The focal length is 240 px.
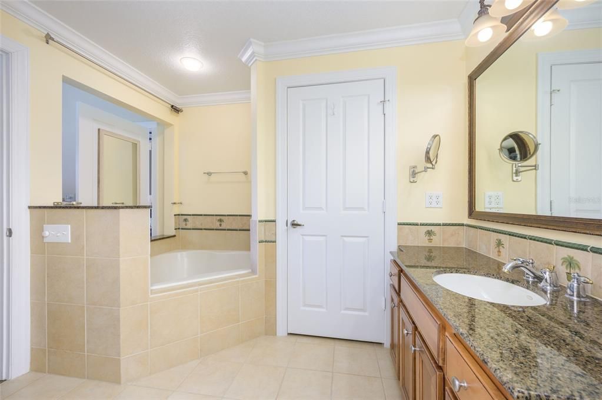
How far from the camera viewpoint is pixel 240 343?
73.3 inches

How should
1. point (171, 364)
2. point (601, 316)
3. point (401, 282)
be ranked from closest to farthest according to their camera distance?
point (601, 316) → point (401, 282) → point (171, 364)

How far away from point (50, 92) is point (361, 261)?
253 centimetres

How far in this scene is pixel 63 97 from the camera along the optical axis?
2510 mm

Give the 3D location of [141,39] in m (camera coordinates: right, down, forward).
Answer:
(-1.25, -1.26, 1.87)

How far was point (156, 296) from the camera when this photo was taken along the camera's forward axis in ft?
5.13

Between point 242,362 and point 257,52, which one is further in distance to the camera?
point 257,52

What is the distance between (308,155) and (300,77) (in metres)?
0.64

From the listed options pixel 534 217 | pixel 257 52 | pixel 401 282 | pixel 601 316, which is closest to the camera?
pixel 601 316

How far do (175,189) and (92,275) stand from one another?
1.58 m

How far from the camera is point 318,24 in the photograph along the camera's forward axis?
1717 mm

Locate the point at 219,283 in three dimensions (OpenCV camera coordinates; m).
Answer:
(-0.61, 0.63, 1.79)

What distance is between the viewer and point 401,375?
1278 millimetres

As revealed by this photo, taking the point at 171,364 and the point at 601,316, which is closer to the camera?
the point at 601,316

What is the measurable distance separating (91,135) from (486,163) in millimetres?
3159

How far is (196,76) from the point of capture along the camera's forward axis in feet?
7.93

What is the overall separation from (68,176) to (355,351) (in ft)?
10.7

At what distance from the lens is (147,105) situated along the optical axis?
100 inches

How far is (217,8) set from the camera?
1578 mm

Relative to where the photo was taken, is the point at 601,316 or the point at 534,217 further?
the point at 534,217

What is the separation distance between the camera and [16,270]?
1.49 m

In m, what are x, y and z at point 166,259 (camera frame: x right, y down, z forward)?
(-1.47, 0.64, 2.60)

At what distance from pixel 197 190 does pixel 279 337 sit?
1.91 meters
